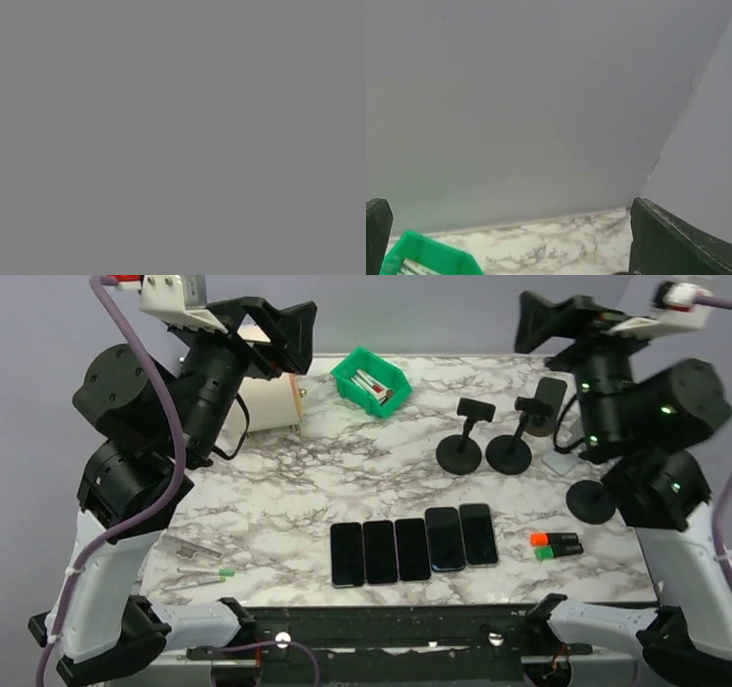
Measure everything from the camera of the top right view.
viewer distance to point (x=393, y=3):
586 millimetres
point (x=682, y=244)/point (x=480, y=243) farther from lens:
Point (x=480, y=243)
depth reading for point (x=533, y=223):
1009 millimetres
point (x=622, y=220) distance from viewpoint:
1117 millimetres
